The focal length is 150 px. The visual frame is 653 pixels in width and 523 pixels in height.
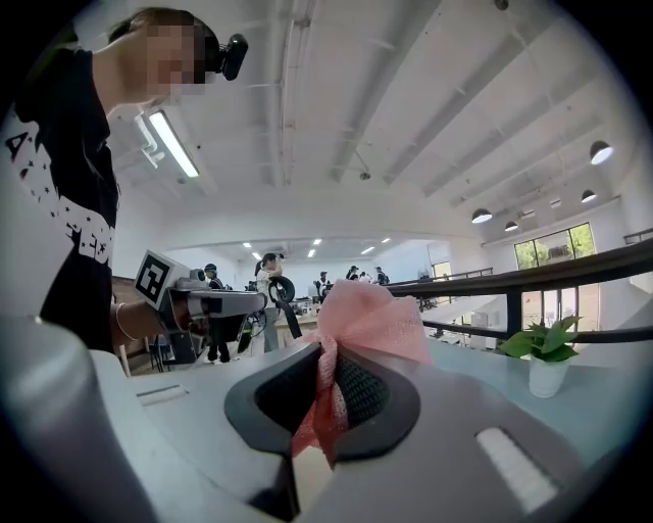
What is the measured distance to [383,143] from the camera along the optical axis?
2.62 m

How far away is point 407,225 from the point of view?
13.433 feet

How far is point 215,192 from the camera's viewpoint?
9.147ft

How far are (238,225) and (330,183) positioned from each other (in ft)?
7.79

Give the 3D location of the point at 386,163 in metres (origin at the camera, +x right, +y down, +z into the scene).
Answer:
(1.463, -2.464, 3.234)

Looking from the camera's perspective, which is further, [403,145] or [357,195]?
[357,195]

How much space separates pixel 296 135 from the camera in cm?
218.3

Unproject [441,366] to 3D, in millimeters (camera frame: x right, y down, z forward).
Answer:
(381, 336, 385)

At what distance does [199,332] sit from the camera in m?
0.17

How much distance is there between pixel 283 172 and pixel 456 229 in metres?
6.05

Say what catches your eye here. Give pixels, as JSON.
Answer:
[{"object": "potted plant", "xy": [543, 351]}, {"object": "table", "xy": [601, 403]}, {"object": "cloth", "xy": [366, 315]}]

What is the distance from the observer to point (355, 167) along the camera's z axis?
3.22 meters

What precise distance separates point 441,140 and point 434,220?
2660 millimetres

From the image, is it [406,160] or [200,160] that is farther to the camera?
[406,160]

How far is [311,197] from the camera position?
3418mm

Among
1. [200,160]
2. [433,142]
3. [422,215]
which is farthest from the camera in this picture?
[422,215]

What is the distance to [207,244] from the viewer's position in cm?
276.4

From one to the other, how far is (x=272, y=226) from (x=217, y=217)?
124.4cm
